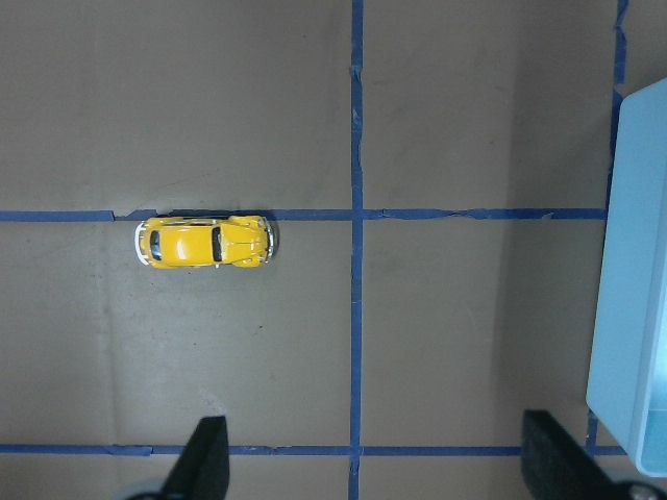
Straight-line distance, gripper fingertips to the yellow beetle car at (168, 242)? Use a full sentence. The straight-line distance between the gripper tips and the yellow beetle car at (168, 242) is 305 millimeters.
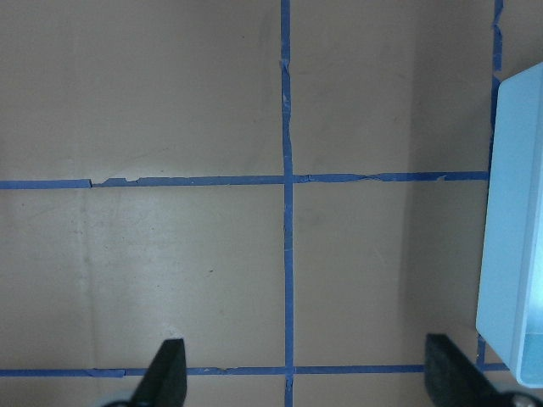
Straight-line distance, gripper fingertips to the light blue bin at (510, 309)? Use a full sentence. The straight-line distance between the gripper tips and the light blue bin at (510, 309) is 334 millimeters.
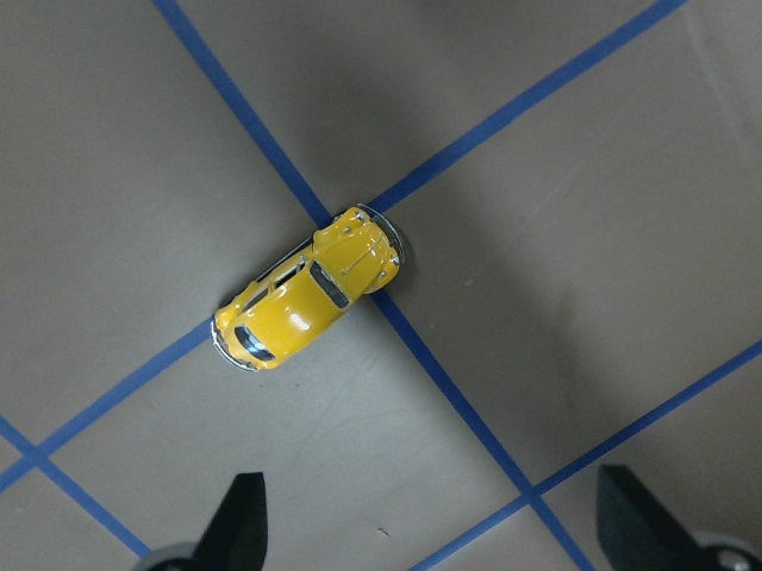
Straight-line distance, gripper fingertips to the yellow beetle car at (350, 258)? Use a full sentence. The straight-line distance between the gripper tips and the yellow beetle car at (350, 258) is 160 millimeters.
